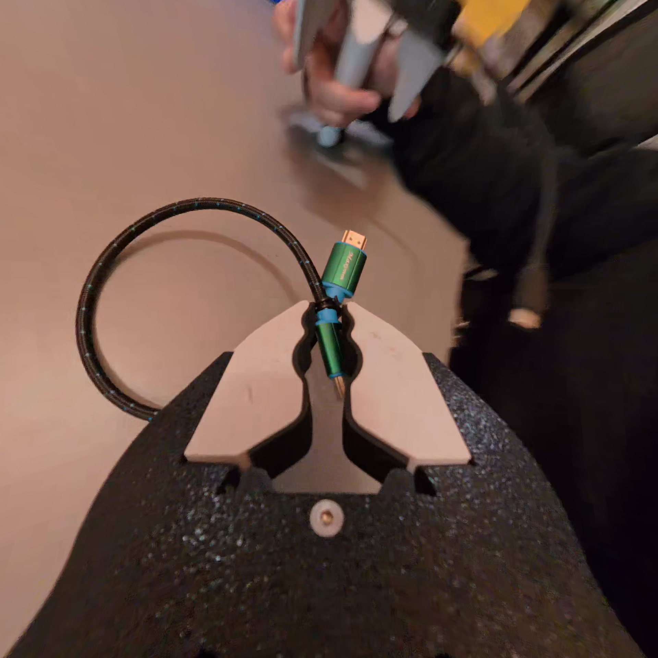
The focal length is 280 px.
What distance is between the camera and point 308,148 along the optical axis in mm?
266

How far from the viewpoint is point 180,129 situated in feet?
0.690

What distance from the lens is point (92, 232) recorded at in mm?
167

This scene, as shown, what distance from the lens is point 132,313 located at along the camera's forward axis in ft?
0.547

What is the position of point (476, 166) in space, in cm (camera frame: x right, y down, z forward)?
(15.6, -17.2, 29.2)

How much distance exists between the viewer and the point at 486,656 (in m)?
0.036

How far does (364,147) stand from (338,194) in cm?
8.4

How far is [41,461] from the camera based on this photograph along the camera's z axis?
13.4 cm

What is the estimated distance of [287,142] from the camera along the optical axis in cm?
25.6

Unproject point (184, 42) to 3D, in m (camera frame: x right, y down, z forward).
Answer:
(-0.121, -0.238, 0.230)

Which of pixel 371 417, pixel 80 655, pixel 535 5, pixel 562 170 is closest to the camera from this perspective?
pixel 80 655

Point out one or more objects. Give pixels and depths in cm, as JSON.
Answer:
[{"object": "tan worktop", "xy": [107, 124], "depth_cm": 18.6}]

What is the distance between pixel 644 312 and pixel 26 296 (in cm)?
43.6

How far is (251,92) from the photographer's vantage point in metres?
0.250

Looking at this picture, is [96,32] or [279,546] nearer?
[279,546]

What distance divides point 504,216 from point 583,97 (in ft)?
4.046

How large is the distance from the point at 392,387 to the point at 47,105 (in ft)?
0.875

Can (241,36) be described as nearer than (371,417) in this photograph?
No
